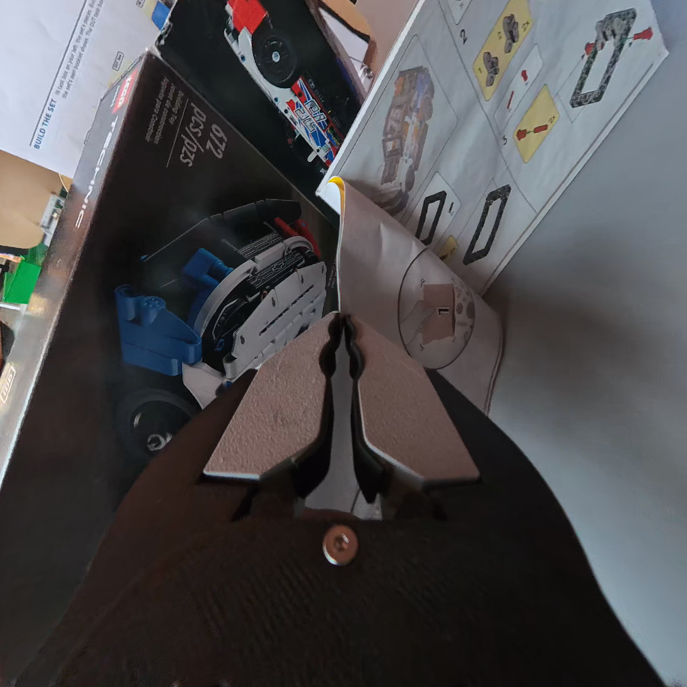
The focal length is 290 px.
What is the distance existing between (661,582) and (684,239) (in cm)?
23.1

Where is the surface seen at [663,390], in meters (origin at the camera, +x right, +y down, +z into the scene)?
(0.221, 0.032, 0.199)

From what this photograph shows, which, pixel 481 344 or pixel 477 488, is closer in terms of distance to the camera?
pixel 477 488

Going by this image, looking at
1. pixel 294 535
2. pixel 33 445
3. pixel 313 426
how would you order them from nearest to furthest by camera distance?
pixel 294 535
pixel 313 426
pixel 33 445

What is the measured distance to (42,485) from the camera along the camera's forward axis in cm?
12.7

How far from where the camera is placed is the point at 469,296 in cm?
21.8

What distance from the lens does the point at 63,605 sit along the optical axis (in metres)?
0.139

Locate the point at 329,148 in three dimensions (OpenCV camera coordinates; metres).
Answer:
(-0.010, -0.140, 0.207)

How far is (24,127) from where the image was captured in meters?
0.237

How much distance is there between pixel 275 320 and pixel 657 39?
363mm

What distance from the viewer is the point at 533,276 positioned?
255mm

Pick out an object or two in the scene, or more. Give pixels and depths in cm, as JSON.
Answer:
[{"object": "black set box", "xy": [156, 260], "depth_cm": 15.1}, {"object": "grey bench", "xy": [594, 371], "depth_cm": 22.1}, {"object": "instruction booklet", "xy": [502, 122], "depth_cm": 19.9}, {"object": "printed sheet", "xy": [44, 74], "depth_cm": 23.9}]

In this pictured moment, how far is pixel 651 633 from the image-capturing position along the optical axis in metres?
0.180

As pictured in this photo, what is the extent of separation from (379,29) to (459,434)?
24.86 inches

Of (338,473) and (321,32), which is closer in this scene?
(321,32)

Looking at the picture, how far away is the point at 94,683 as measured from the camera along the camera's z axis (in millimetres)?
37

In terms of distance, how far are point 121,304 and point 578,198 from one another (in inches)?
13.51

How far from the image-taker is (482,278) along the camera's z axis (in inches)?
10.42
